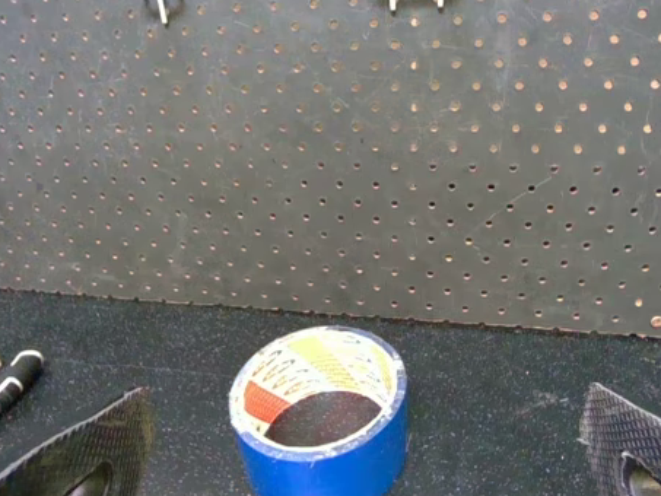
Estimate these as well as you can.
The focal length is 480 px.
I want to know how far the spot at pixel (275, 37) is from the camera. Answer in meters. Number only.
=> 0.309
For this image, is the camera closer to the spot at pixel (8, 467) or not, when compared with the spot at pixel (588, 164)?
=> Yes
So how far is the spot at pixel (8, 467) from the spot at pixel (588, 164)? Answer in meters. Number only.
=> 0.309
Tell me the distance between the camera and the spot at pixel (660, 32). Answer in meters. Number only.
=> 0.250
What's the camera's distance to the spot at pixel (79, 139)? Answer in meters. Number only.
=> 0.377
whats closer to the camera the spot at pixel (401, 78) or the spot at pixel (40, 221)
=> spot at pixel (401, 78)
